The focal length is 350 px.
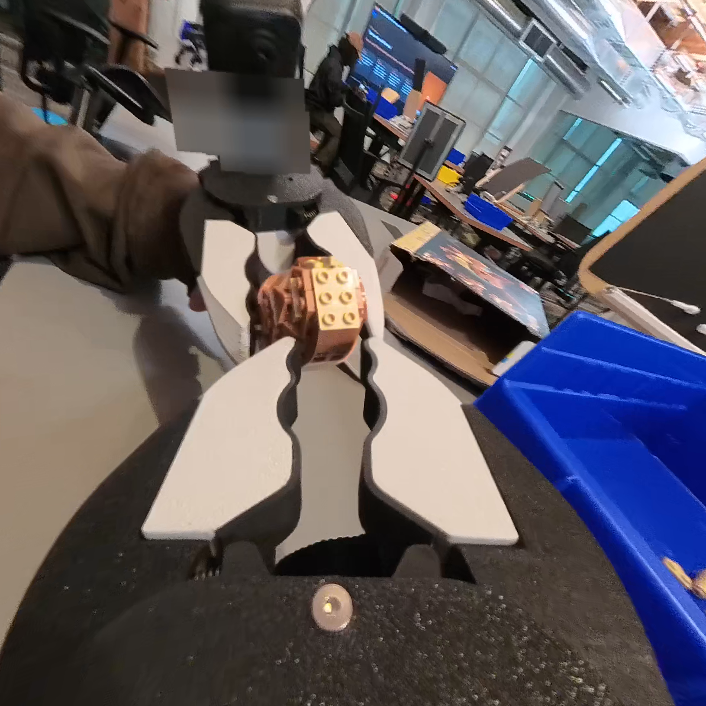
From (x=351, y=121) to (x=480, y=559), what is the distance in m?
2.569

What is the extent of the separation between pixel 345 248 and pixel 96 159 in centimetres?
23.3

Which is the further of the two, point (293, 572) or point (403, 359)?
point (293, 572)

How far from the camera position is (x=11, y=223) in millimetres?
249

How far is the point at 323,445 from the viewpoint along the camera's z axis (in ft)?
0.917

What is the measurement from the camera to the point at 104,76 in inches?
19.00

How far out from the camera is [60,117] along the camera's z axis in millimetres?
2177

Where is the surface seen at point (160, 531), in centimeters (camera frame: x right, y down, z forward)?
(-3.5, 3.2, 6.0)

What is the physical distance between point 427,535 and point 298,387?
25.9cm

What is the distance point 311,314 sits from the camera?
0.135 m

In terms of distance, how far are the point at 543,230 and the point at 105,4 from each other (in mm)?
5327

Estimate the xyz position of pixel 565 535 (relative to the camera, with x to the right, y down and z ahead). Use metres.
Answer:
(0.039, 0.034, 0.066)

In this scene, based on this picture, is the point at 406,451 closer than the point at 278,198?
Yes

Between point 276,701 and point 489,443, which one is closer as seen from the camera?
point 276,701

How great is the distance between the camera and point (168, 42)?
404.9 cm

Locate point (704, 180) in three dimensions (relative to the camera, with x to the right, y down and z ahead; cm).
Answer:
(46.5, -22.7, 50.1)

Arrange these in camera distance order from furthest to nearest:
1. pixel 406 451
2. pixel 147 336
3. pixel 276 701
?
pixel 147 336 → pixel 406 451 → pixel 276 701

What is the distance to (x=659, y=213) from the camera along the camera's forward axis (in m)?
0.521

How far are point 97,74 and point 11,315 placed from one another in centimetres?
46.5

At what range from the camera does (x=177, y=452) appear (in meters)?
0.075

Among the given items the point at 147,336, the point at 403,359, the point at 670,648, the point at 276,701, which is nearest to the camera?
the point at 276,701

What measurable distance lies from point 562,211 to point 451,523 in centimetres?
598.9

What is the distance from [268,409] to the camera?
8.9 cm
